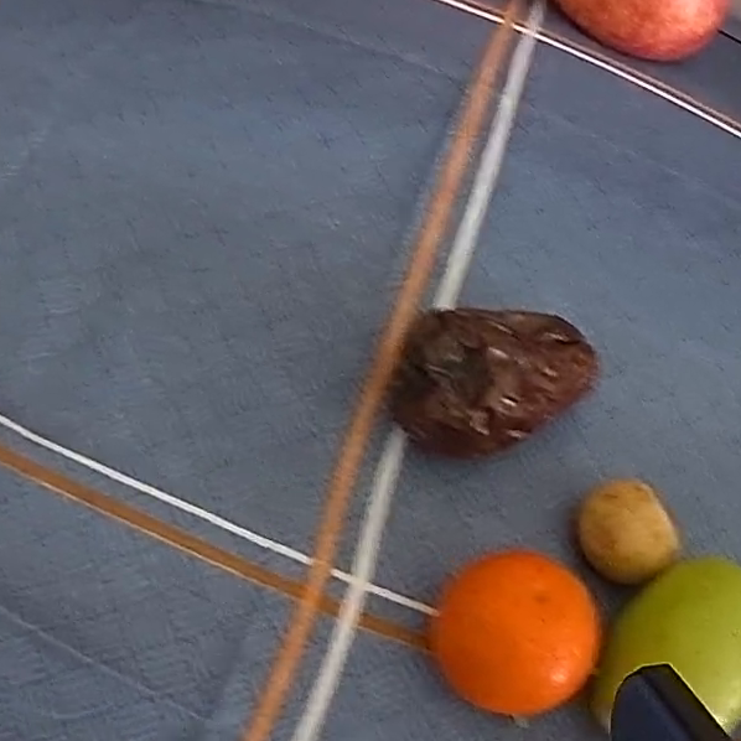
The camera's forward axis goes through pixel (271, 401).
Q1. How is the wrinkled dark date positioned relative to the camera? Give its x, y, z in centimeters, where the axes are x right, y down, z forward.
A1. (4.2, -1.4, 16.5)

